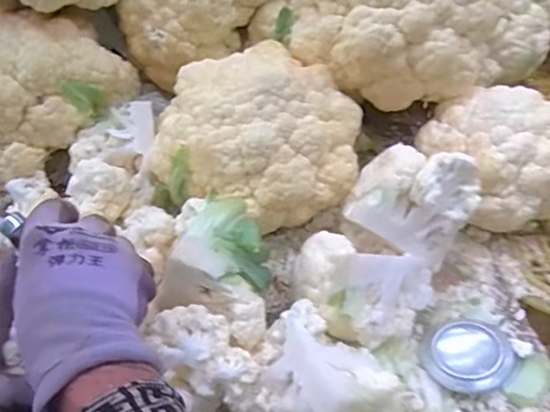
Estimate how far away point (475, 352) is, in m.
0.395
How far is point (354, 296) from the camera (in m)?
0.378
